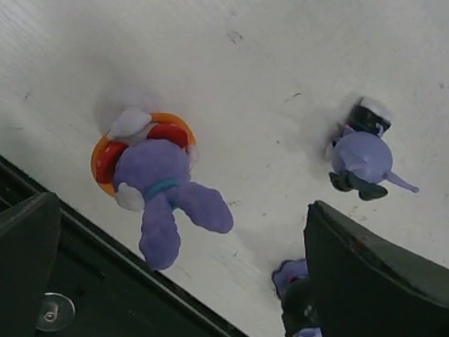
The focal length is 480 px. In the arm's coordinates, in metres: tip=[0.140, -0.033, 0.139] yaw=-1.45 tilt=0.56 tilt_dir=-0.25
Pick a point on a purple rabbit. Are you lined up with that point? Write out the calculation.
Purple rabbit: pixel (151, 180)
Going straight down, the gripper lands at: (149, 124)
Error right in the picture ≈ -0.003 m
Error up in the picture ≈ -0.017 m
Picture right, in the arm's axes = (cos(yaw), sin(yaw)) = (cos(-1.45), sin(-1.45)) = (0.121, -0.993)
Picture up, in the arm's axes = (-sin(yaw), cos(yaw)) = (0.993, 0.121)
Move = error right × picture right + error up × picture up = -0.003 × (0.121, -0.993) + (-0.017) × (0.993, 0.121) = (-0.017, 0.001) m
Goal = tip + move = (0.140, -0.033) + (-0.017, 0.001) = (0.123, -0.032) m
Length of the move = √((-0.017)² + 0.001²) = 0.017 m
Lined up (within 0.02 m)? 0.017 < 0.02, so yes
